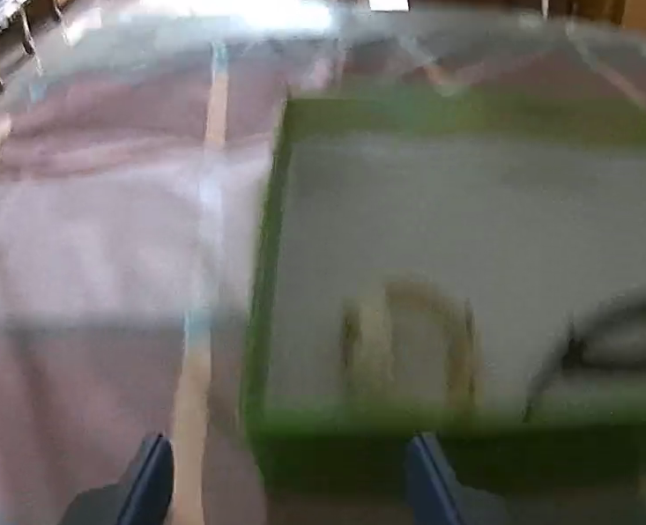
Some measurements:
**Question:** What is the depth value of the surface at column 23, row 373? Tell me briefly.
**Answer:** That's 24.8 cm.

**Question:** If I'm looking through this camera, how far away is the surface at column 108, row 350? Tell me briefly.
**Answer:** It's about 26.0 cm away.

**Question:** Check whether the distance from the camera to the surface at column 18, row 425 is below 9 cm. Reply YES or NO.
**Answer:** NO

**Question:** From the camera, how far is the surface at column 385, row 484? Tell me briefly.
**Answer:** Approximately 18.8 cm.

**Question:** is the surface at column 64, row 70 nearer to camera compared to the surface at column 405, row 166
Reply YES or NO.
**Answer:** NO

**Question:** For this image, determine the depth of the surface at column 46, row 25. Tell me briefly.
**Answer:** The surface at column 46, row 25 sits about 304.6 cm away.

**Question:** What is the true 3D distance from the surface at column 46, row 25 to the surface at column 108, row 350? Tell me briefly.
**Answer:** Estimated: 366.9 cm.

